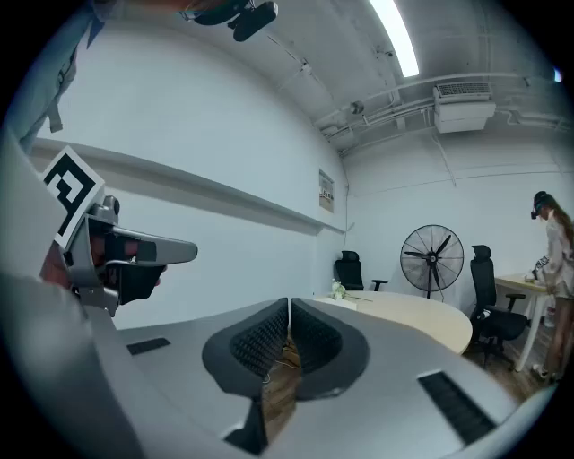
**Which has the larger depth value, the spot at (195, 176) or the flower at (338, 291)?**
the flower at (338, 291)

**which one is more distant the spot at (307, 135) or the spot at (291, 187)**
the spot at (307, 135)

**which is deeper the spot at (353, 186) or the spot at (411, 258)**
the spot at (353, 186)

**which of the spot at (194, 223) and the spot at (326, 208) does the camera see from farther away**
the spot at (326, 208)

**Length of the straight line joining the flower at (338, 291) and the spot at (353, 186)?**
2.14 meters

